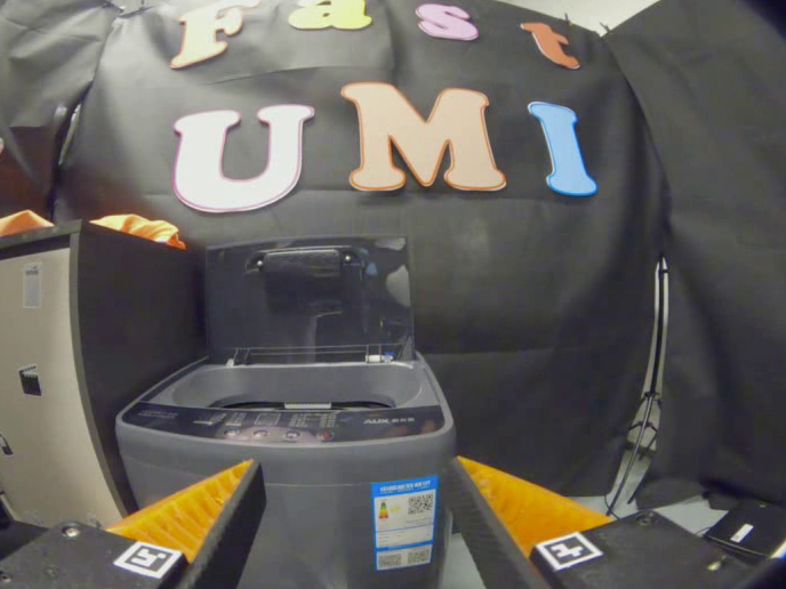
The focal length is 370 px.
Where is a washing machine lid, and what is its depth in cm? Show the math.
Location: (309, 297)
Endpoints: (206, 301), (410, 298)
Size in pixels = √((410 − 206)² + (301 − 298)²) = 204 px
True size ≈ 38.9 cm
Depth = focal length × true size / size in pixels = 370 × 38.9 / 204 = 70.6 cm
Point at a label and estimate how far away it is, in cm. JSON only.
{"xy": [404, 500], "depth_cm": 34.2}
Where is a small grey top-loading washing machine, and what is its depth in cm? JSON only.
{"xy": [309, 397], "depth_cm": 63.7}
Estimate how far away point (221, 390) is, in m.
0.619
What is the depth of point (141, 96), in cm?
62.6
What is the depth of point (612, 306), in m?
0.809
